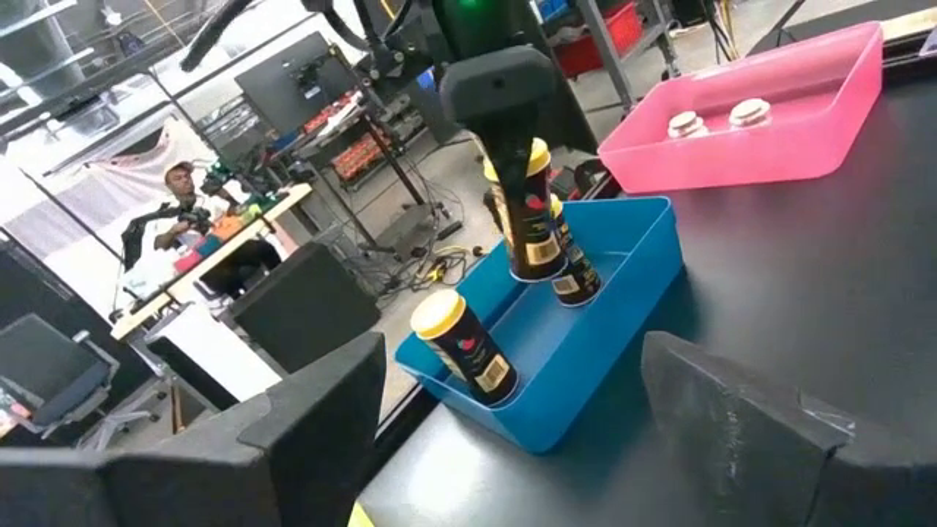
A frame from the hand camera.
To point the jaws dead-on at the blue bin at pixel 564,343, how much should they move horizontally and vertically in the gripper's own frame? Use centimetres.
To center the blue bin at pixel 564,343 on the tool axis, the gripper moves 5.7 centimetres to the right and 11.7 centimetres down.
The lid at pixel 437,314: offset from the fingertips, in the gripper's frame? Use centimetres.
In the end effector's own frame, reaching the lid at pixel 437,314 takes a move of 4.2 centimetres to the left, 11.9 centimetres down and 26.9 centimetres forward.
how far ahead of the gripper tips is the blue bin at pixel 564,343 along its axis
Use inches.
8.5 inches.
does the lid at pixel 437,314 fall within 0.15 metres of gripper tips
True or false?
false
